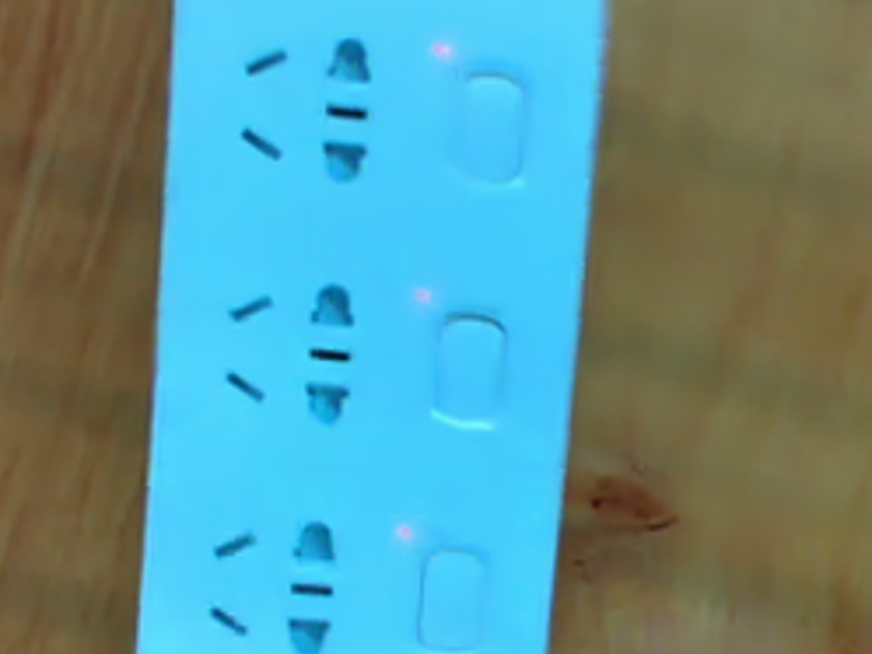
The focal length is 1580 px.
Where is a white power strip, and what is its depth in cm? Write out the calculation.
Pixel: (393, 36)
Endpoints: (154, 400), (566, 426)
Span in the image = √((566 - 154)² + (426 - 400)²) = 413 px
True span ≈ 7.4 cm
Distance = focal length · true span / span in the image = 1580 · 7.4 / 413 = 28.3 cm
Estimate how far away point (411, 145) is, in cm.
27.8
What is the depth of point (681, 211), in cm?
31.2
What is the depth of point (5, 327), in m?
0.306
